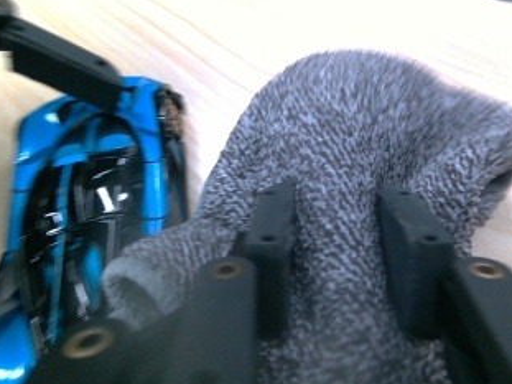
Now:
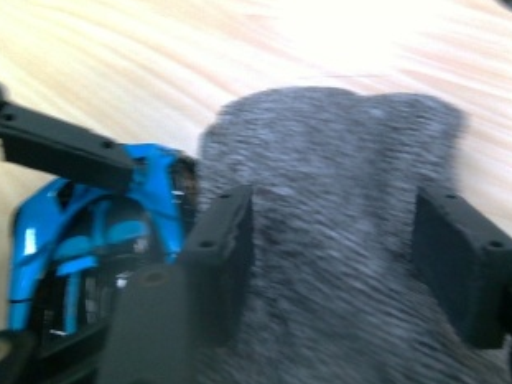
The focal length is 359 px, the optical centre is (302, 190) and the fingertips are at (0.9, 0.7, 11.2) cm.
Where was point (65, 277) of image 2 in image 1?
[58, 175]
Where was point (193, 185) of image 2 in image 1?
[177, 116]
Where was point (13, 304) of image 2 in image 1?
[16, 193]
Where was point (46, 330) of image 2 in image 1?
[41, 213]
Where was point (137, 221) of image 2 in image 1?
[124, 135]
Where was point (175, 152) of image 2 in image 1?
[161, 83]
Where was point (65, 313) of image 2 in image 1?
[56, 202]
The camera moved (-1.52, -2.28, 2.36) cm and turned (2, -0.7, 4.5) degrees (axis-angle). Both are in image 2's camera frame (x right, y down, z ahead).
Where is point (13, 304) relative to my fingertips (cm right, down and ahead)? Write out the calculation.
Same point in image 1: (16, 193)
Lens distortion: small
Corrected for the turn = (16, 193) rotated by (-2, 0.7, -4.5) degrees = (24, 228)
Parallax in y = 228 - 304 = -76 px
Pixels from centre = 228 - 190 = 38 px
Depth = (focal length * move down - pixels from centre * move ahead) / parallax = (359 * (-2.28) - 38 * 2.36) / (-76) = (-818.52 - 89.68) / (-76) = -908.2 / (-76) = 12.0 cm
Right of the camera = (x - centre x) * depth / focal length = (13 - 302) * 12.0 / 359 = -9.7 cm
Down from the camera = (y - centre y) * depth / focal length = (304 - 190) * 12.0 / 359 = 3.8 cm
Offset = (right, down, depth) - fingertips = (-9.7, 3.8, 12.0) - (0.9, 0.7, 11.2) = (-10.6, 3.1, 0.8) cm
If I closed now, would that point be between the fingertips? no
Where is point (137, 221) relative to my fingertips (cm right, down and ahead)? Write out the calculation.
Same point in image 1: (124, 135)
Lens distortion: small
Corrected for the turn = (124, 135) rotated by (-2, 0.7, -4.5) degrees = (127, 162)
Parallax in y = 162 - 221 = -59 px
Pixels from centre = 162 - 190 = -28 px
Depth = (focal length * move down - pixels from centre * move ahead) / parallax = (359 * (-2.28) - (-28) * 2.36) / (-59) = (-818.52 - (-66.08)) / (-59) = -752.44 / (-59) = 12.8 cm
Right of the camera = (x - centre x) * depth / focal length = (137 - 302) * 12.8 / 359 = -5.9 cm
Down from the camera = (y - centre y) * depth / focal length = (221 - 190) * 12.8 / 359 = 1.1 cm
Offset = (right, down, depth) - fingertips = (-5.9, 1.1, 12.8) - (0.9, 0.7, 11.2) = (-6.8, 0.4, 1.6) cm
If I closed now, would that point be between the fingertips? no
